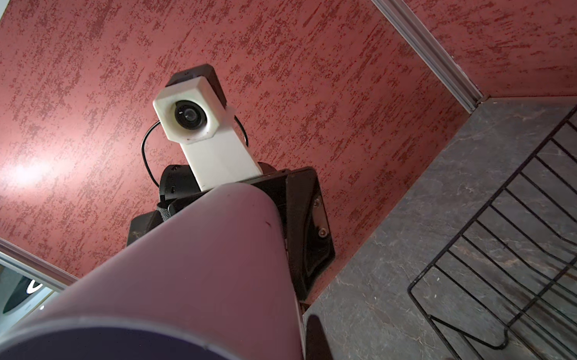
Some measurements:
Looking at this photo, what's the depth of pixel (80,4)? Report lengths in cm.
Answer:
~56.7 centimetres
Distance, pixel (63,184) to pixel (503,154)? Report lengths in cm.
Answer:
~99.1 centimetres
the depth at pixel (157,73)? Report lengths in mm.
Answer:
~613 millimetres
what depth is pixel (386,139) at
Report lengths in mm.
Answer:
~701 millimetres
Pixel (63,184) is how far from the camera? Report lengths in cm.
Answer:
~65.9 centimetres
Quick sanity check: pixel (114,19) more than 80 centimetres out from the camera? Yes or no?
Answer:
No
